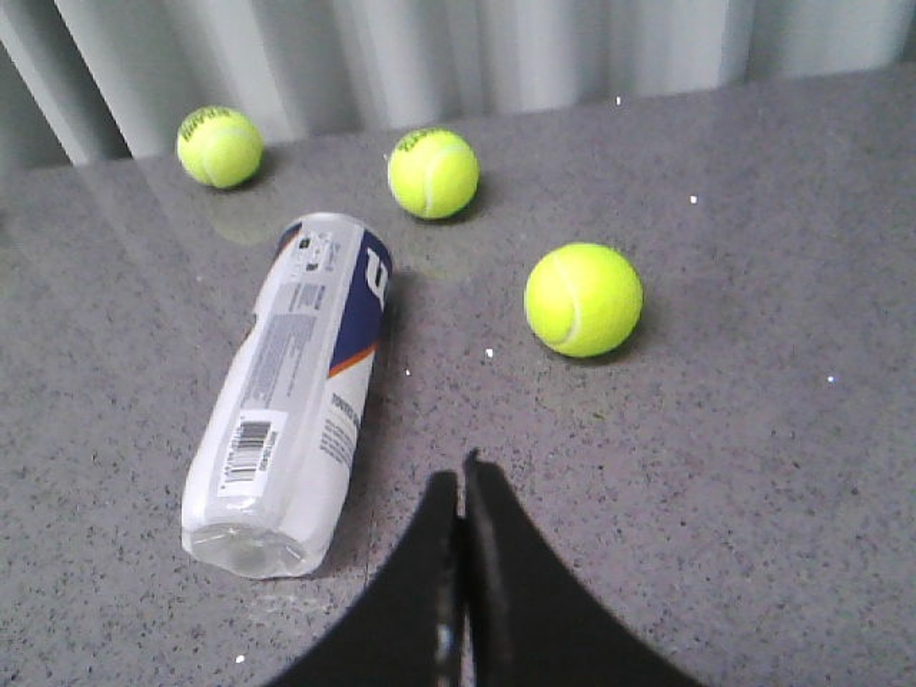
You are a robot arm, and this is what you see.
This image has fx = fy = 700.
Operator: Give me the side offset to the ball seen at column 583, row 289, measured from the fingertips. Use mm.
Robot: Right 68 millimetres
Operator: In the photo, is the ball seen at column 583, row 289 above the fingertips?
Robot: Yes
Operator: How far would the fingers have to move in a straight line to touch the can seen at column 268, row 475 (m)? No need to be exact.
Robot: Approximately 0.21 metres
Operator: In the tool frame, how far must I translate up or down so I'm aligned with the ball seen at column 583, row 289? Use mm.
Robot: Down 42 millimetres
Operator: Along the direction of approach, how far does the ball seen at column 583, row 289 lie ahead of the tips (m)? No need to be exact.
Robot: Approximately 0.26 metres
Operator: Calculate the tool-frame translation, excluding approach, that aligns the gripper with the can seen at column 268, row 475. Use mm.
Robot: Left 84 millimetres, down 98 millimetres
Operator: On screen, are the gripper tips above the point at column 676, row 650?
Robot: Yes
